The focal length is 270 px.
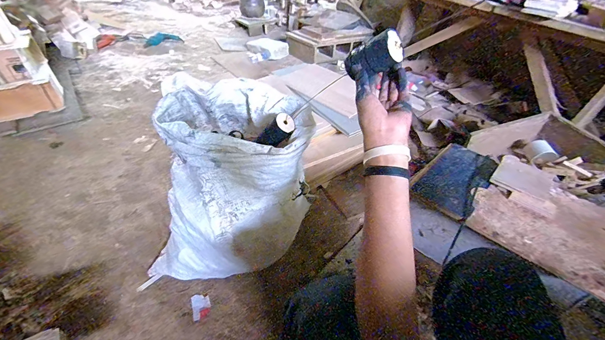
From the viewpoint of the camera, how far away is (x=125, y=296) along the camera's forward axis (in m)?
0.696

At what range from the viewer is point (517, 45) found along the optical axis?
131.9 centimetres

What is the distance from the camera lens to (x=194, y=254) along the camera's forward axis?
2.206 ft

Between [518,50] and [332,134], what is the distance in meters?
1.034

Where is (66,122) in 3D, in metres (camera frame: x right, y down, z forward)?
(-1.000, -0.200, 1.160)

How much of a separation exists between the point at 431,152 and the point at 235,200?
108.6cm

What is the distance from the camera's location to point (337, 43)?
6.604 feet

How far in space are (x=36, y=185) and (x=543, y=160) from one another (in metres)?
1.863

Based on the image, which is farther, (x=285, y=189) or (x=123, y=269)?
(x=123, y=269)

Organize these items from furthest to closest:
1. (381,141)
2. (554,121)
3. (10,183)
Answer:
(554,121), (10,183), (381,141)

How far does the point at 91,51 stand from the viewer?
162.8 centimetres

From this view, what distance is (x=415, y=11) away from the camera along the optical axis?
1.676 m

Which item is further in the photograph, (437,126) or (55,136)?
(437,126)

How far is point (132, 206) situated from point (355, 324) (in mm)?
759

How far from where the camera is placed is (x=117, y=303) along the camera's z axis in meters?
0.681

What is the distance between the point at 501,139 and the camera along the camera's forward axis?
125.2 centimetres

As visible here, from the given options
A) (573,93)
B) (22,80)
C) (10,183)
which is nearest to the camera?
(10,183)

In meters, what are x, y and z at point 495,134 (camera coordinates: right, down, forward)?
(0.861, -0.159, 1.220)

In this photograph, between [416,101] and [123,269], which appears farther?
[416,101]

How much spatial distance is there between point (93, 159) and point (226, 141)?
0.803 m

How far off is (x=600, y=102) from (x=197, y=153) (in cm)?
166.8

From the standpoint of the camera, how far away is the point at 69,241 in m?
0.736

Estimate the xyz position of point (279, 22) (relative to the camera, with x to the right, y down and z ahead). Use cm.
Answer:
(-21.7, -137.7, 255.6)
